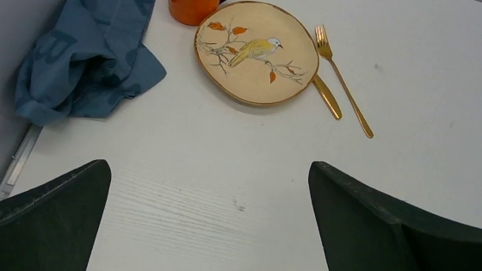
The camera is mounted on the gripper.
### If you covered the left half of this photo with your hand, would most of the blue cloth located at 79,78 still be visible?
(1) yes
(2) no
2

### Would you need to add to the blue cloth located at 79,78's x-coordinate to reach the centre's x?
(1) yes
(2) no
1

